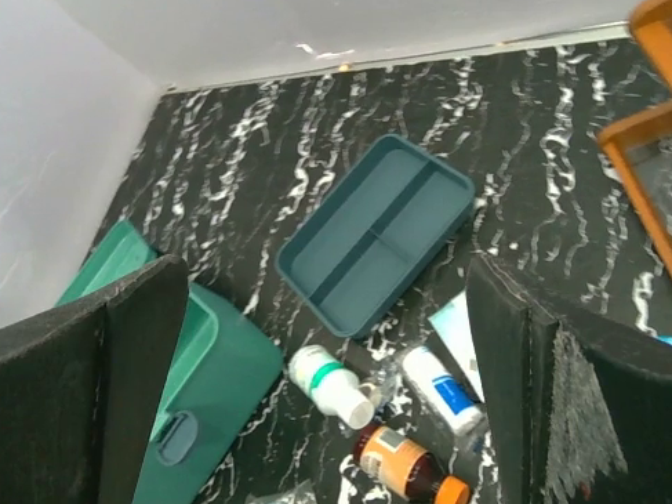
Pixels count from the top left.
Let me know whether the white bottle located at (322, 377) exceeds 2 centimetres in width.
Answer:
yes
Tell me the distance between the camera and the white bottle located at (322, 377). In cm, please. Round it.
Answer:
roughly 51 centimetres
